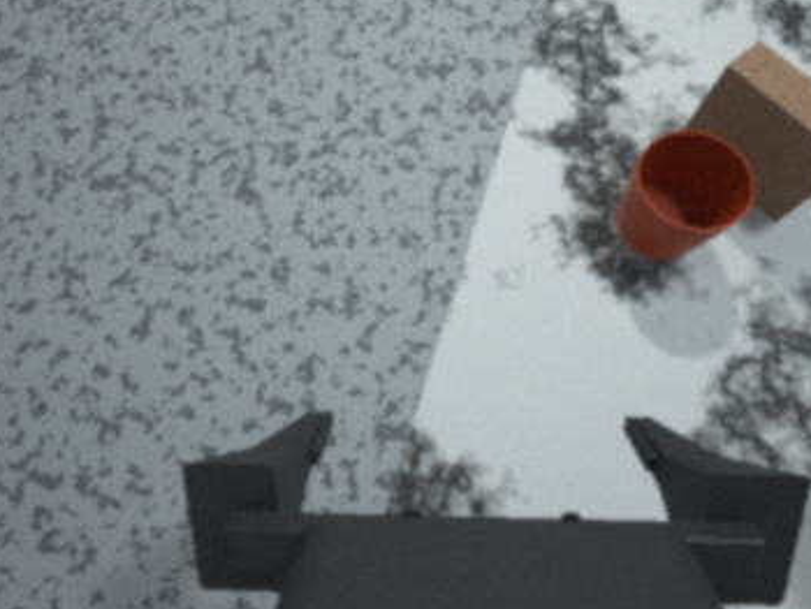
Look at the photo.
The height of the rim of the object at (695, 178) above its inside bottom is 44 millimetres.
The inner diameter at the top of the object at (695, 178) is 50 millimetres.
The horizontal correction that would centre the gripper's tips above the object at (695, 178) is 151 millimetres.
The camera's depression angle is 73°.
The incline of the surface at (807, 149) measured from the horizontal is 90°.
